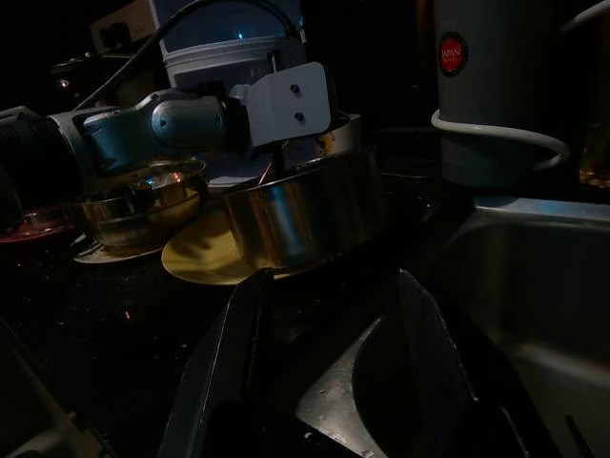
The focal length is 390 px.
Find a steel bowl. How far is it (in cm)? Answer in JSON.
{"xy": [145, 210], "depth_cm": 42.0}
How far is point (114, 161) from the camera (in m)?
0.279
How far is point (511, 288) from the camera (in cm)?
45.7
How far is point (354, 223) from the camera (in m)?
0.303
